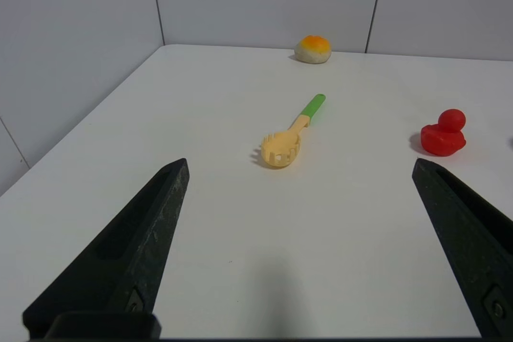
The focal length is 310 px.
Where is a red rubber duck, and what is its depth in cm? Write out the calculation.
Position in the image: (442, 137)
Edge pixels: (426, 150), (465, 120)
Size in pixels = √((465 - 426)² + (150 - 120)²) = 49 px
Physical size ≈ 5.0 cm
Depth = focal length · physical size / size in pixels = 310 · 5.0 / 49 = 31.6 cm
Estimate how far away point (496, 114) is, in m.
0.427
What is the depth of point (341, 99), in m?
0.445
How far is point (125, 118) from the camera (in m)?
0.385
